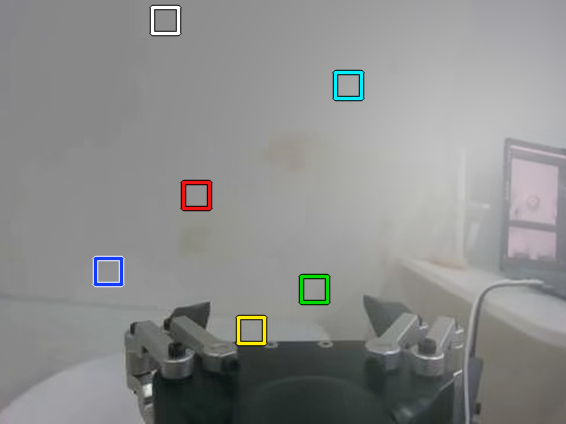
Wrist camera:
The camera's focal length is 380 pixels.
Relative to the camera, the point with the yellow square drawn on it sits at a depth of 26.2 inches.
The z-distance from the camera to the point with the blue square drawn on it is 25.8 inches.
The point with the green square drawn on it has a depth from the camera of 29.0 inches.
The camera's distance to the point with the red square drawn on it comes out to 26.3 inches.
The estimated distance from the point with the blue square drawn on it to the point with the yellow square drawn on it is 10.7 inches.
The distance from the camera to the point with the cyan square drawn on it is 27.4 inches.
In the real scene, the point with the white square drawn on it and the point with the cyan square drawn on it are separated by 13.1 inches, point to point.
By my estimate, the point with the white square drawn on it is 24.6 inches from the camera.
